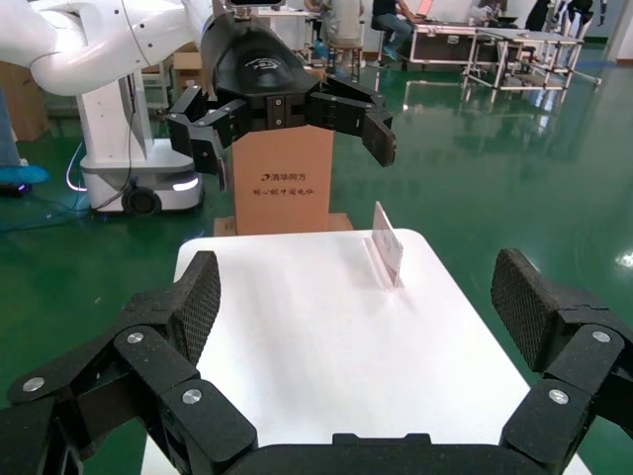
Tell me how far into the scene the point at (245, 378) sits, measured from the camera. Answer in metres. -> 0.679 m
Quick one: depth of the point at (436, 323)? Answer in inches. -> 30.1 in
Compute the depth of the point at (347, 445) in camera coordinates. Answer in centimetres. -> 6.8 cm
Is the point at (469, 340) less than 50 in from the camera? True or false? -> True
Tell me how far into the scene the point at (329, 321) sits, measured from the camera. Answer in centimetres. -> 78.0 cm
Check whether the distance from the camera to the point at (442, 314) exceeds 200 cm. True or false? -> False
